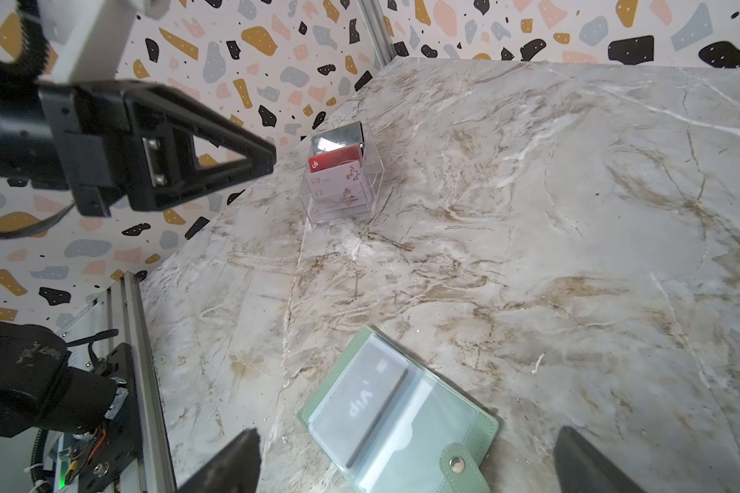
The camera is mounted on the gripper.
the dark card at pixel column 337, row 137 is the destination; in depth from the camera, the snap strap at pixel column 460, row 467 goes farther
Best lateral move for the gripper to line up with the dark card at pixel column 337, row 137: left.
From the jaws, the snap strap at pixel column 460, row 467 is off to the right as seen in the photo.
With the white-pink flowered card at pixel column 339, row 189 as the reference, the snap strap at pixel column 460, row 467 lies to the right in the picture.
Pushing the white-pink flowered card at pixel column 339, row 189 to the snap strap at pixel column 460, row 467 moves it, in depth from the camera, closer
The way the dark card at pixel column 337, row 137 must go, vertically in the frame, to land at the snap strap at pixel column 460, row 467 is down.
The way the white-pink flowered card at pixel column 339, row 189 must go, vertically in the frame, to land at the snap strap at pixel column 460, row 467 is down.
